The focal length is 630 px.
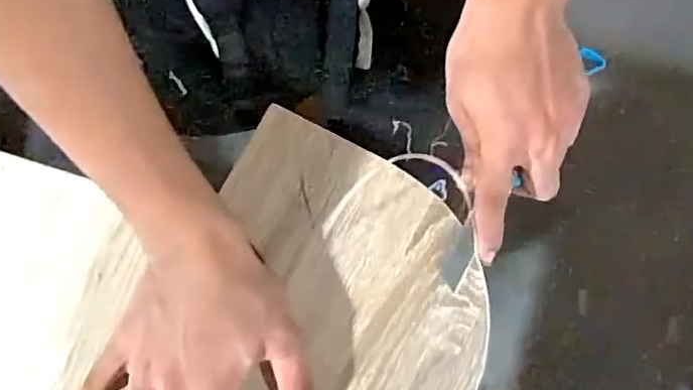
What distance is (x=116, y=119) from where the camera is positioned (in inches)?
13.71

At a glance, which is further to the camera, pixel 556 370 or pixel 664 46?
pixel 664 46

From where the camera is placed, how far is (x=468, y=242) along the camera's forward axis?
44.2 centimetres

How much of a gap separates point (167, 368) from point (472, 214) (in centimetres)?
22.6

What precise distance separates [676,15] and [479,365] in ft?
6.011

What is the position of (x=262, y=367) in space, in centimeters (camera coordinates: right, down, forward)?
(-5.6, 11.5, 42.0)

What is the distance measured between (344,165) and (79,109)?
7.44 inches

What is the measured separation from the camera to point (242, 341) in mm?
393

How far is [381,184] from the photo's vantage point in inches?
17.96

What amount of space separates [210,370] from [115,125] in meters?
0.158

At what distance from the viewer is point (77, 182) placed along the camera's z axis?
1.558ft

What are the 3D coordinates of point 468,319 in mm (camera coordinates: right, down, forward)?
(85, 86, 433)

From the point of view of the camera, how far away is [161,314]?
1.297 feet

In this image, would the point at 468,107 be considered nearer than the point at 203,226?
No

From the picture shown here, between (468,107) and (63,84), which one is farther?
(468,107)

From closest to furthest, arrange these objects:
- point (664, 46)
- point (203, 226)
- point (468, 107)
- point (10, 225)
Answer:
point (203, 226)
point (468, 107)
point (10, 225)
point (664, 46)

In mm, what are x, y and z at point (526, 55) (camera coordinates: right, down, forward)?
(117, -91, 409)

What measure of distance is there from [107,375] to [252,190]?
6.12 inches

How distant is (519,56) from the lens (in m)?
0.409

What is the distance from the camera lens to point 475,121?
0.421 m

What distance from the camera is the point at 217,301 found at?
384mm

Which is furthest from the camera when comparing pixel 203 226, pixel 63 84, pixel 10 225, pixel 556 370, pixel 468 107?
pixel 556 370

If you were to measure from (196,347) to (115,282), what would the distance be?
10.3cm
